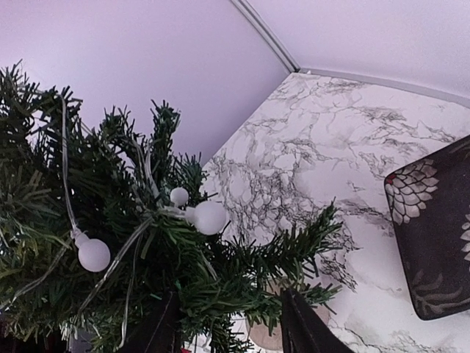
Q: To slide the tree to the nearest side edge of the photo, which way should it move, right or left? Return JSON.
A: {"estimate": "left"}
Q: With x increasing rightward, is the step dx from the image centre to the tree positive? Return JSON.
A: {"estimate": "no"}
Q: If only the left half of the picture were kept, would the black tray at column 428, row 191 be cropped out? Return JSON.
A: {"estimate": "yes"}
